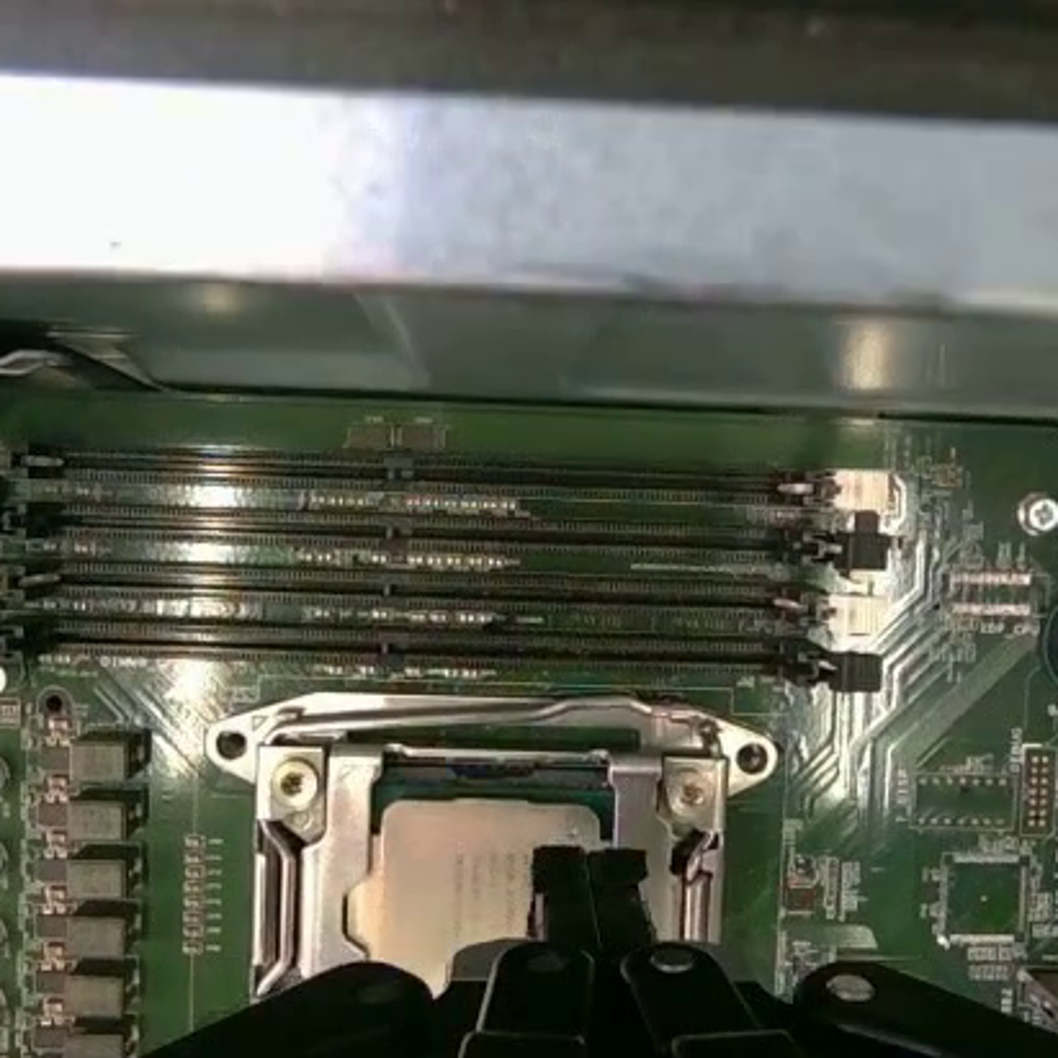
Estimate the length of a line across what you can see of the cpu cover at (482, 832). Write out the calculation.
Real size ≈ 8.4 cm
Edges: (254, 846), (727, 819)
Size in the image = √((727 − 254)² + (846 − 819)²) = 474 px
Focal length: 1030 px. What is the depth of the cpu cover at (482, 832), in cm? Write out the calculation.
Depth = focal length × real size ÷ size in the image = 1030 × 8.4 ÷ 474 = 18.3 cm
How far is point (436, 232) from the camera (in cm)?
3.5
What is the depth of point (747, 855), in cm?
18.7
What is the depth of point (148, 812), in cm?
18.2
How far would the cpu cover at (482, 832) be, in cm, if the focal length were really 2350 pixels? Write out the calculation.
Depth = focal length × real size ÷ size in the image = 2350 × 8.4 ÷ 474 = 41.6 cm
